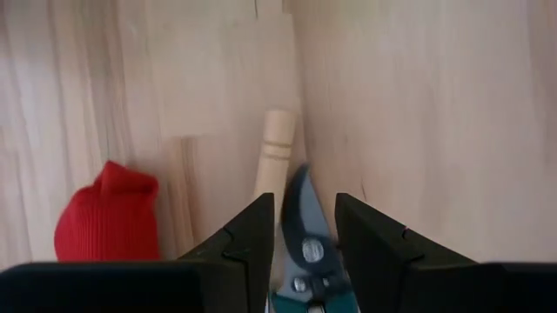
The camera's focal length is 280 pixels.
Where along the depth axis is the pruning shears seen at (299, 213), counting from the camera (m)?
0.166 metres
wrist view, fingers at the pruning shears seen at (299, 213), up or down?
down
